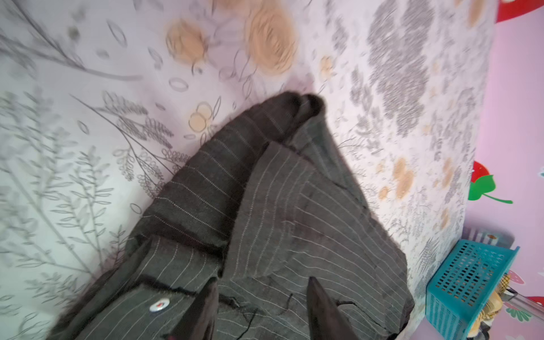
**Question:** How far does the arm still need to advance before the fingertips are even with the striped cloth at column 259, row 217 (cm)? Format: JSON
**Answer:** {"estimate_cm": 4.7}

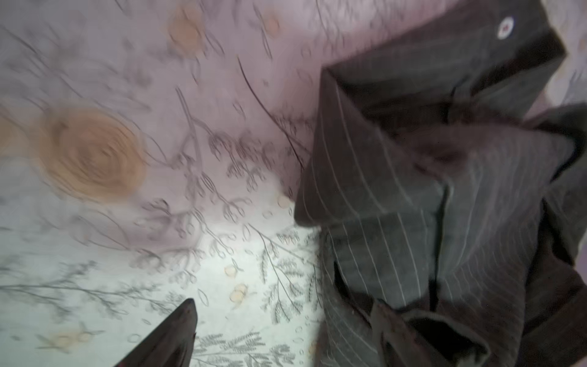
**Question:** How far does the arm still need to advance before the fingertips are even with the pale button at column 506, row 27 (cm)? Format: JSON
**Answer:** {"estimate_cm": 10.1}

